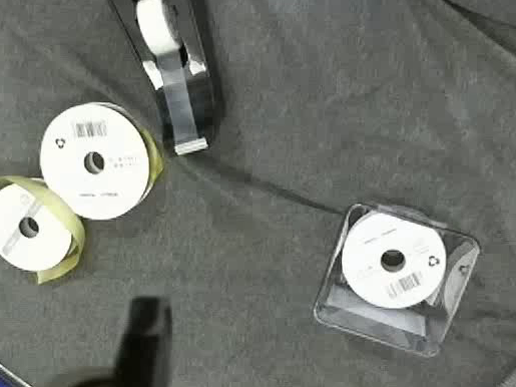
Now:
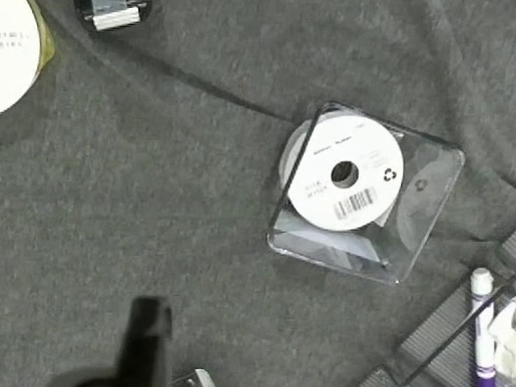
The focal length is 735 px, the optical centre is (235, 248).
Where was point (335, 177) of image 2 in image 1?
[384, 263]
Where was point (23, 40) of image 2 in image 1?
[137, 161]
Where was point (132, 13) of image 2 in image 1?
[201, 142]
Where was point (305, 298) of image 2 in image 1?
[375, 367]
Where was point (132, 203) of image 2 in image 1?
[226, 282]
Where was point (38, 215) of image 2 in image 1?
[156, 290]
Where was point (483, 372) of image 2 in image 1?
out of view
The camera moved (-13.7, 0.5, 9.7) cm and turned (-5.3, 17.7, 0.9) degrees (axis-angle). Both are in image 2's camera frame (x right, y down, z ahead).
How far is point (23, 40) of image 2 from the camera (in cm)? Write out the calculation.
Same point in image 1: (137, 161)
Lens distortion: small
Without the rotation = (137, 161) rotated by (5.3, -17.7, -0.9) degrees = (-119, 82)
Disparity in x = -119 − 23 = -142 px
Pixels from centre = -119 − 235 = -354 px
Depth = (focal length × move right − pixels from centre × move ahead) / disparity = (735 × (-13.7) − (-354) × 9.7) / (-142) = (-10069.5 − (-3433.8)) / (-142) = -6635.7 / (-142) = 46.7 cm
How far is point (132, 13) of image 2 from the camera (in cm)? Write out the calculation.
Same point in image 1: (201, 142)
Lens distortion: small
Without the rotation = (201, 142) rotated by (5.3, -17.7, -0.9) degrees = (-43, 64)
Disparity in x = -43 − 132 = -175 px
Pixels from centre = -43 − 235 = -278 px
Depth = (focal length × move right − pixels from centre × move ahead) / disparity = (735 × (-13.7) − (-278) × 9.7) / (-175) = (-10069.5 − (-2696.6)) / (-175) = -7372.9 / (-175) = 42.1 cm
